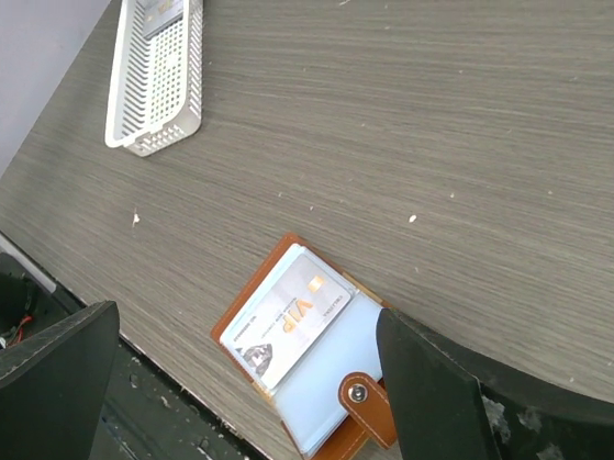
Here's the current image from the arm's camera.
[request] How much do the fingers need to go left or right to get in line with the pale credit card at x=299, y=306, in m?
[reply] Roughly 0.036 meters to the right for the pale credit card at x=299, y=306.
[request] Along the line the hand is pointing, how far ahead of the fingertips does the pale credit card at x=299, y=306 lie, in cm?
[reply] Something like 10.8 centimeters.
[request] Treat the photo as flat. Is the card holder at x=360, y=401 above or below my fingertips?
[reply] In the photo, the card holder at x=360, y=401 is below the fingertips.
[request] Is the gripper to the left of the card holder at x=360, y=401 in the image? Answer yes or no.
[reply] Yes.
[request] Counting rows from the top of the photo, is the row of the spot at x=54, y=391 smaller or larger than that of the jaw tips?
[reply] The row number is larger for the spot at x=54, y=391.
